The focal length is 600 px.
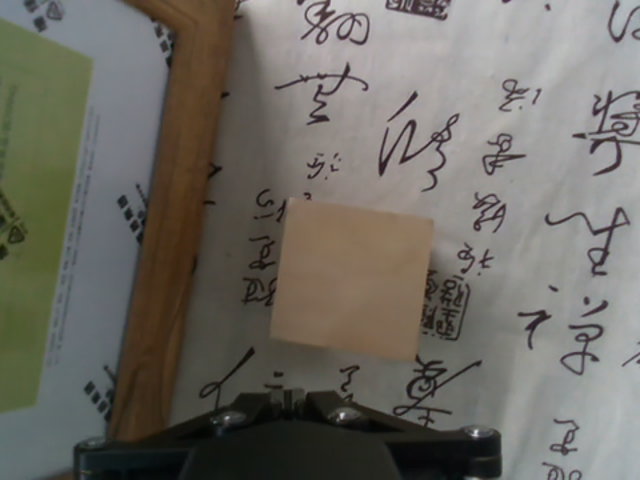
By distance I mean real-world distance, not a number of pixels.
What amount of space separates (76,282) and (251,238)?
92mm

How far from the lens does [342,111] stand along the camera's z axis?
0.312 meters

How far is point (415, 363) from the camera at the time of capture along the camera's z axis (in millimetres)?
309

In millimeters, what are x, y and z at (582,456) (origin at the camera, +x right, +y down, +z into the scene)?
(129, 107, 305)

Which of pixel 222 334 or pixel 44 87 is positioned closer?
pixel 44 87

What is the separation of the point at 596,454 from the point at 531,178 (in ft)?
0.460

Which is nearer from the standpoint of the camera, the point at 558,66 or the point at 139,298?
the point at 139,298

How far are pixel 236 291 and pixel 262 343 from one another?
30mm

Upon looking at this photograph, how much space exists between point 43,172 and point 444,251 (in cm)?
19.1

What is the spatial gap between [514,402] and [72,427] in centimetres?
21.1

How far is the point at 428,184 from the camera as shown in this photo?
12.24 inches

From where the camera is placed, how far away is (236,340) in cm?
31.1

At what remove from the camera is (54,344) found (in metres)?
0.249

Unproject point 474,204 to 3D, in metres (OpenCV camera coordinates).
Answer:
(0.078, -0.018, 0.310)

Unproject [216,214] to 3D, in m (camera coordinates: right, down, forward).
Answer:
(-0.054, -0.014, 0.313)

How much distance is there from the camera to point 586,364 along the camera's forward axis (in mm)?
306

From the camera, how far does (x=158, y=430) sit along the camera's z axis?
29.3 centimetres

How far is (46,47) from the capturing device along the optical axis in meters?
0.221

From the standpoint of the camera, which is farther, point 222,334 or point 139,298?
point 222,334

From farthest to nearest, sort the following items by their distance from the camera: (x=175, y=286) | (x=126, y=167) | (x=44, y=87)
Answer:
(x=175, y=286)
(x=126, y=167)
(x=44, y=87)

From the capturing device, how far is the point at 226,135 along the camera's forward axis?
12.32 inches

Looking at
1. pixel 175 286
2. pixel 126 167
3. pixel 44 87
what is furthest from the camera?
pixel 175 286

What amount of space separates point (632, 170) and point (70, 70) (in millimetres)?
266
